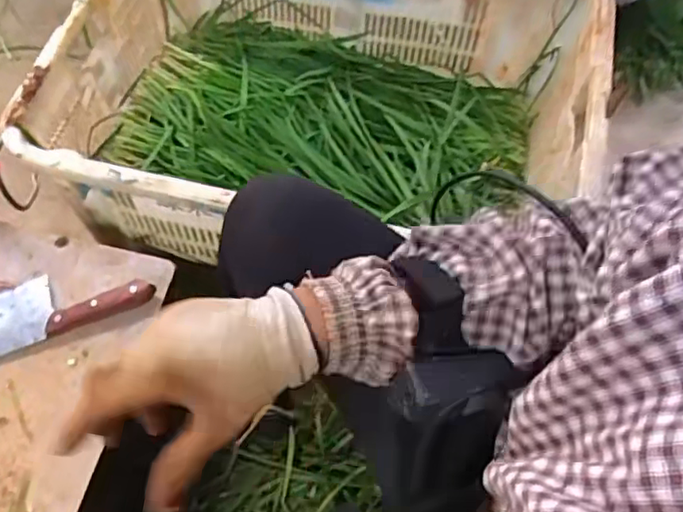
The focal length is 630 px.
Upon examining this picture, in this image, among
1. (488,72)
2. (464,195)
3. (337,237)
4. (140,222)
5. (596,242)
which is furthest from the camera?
(488,72)

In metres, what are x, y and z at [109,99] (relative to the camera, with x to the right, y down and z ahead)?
(-0.346, -0.233, 0.901)

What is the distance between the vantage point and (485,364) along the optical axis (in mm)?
377

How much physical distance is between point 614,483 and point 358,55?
0.870m

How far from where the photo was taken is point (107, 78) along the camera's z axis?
886mm

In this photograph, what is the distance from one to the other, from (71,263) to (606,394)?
567 mm

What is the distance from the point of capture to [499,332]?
0.389 metres

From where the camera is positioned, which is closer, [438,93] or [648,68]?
[438,93]

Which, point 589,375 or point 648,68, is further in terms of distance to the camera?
point 648,68

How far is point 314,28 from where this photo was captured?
3.310 ft

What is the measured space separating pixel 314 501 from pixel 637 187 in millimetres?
621

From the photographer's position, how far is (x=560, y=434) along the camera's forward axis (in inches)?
12.97

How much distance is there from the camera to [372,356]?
36.2 cm

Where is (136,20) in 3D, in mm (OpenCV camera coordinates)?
(-314, -359, 927)

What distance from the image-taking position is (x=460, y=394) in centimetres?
35.1

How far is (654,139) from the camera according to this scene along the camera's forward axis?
124.6 cm

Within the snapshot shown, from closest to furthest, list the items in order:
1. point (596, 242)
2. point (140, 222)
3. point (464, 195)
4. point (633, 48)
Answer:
point (596, 242) → point (140, 222) → point (464, 195) → point (633, 48)

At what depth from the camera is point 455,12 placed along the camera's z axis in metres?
0.941

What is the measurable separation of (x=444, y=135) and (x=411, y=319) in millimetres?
630

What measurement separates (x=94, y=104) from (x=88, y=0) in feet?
0.458

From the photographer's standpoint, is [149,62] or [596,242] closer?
[596,242]

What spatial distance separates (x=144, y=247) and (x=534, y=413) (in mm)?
660

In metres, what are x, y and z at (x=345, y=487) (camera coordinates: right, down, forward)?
(0.001, 0.306, 0.838)
